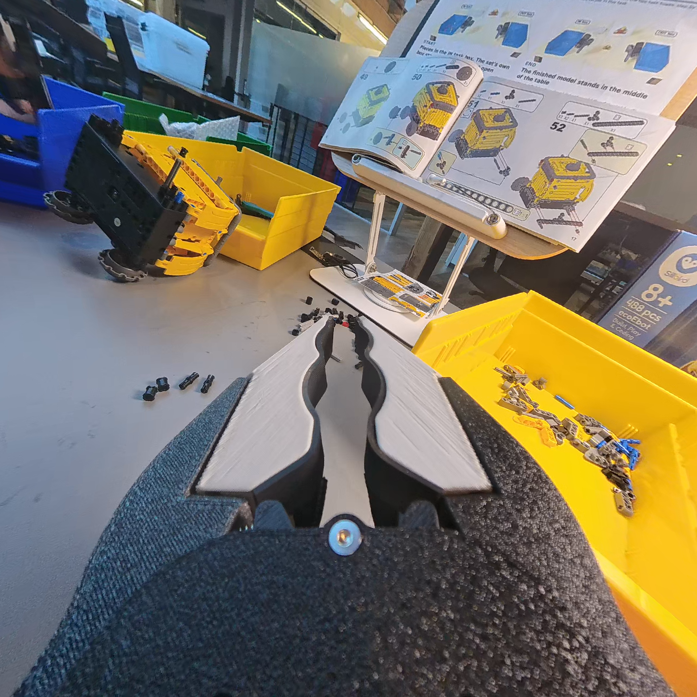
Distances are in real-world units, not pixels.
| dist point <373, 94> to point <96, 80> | 453 cm |
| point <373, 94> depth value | 38 cm |
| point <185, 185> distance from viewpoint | 29 cm |
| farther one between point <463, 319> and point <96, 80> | point <96, 80> |
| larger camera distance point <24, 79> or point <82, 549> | point <24, 79> |
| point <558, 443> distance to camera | 30 cm |
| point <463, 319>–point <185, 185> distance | 30 cm |
